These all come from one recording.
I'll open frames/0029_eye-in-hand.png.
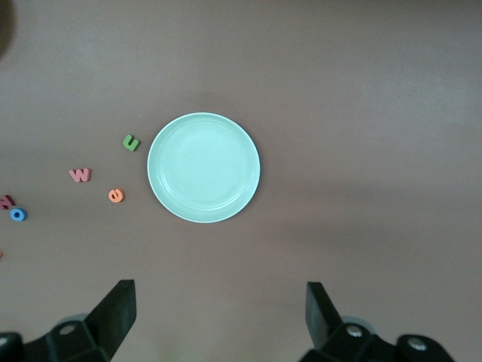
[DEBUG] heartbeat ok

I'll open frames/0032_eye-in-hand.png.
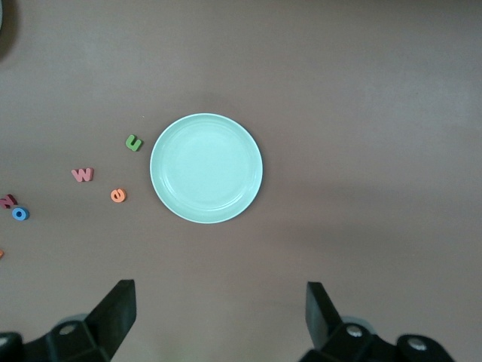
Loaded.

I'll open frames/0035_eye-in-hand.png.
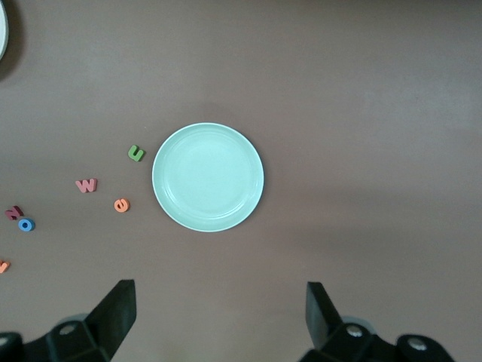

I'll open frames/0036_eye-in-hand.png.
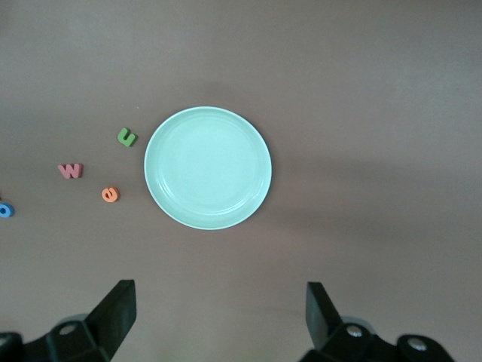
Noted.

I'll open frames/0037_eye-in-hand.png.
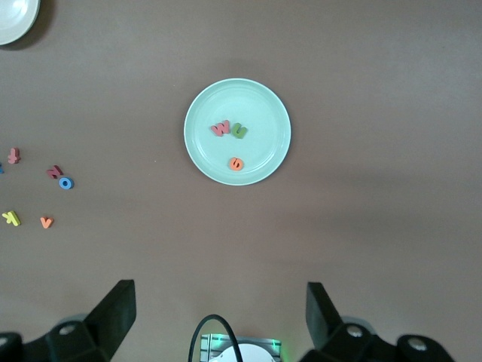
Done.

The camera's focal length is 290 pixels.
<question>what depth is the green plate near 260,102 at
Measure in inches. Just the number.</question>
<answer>21.2</answer>
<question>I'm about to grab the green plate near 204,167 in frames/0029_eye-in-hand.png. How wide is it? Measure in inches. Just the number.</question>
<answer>7.8</answer>
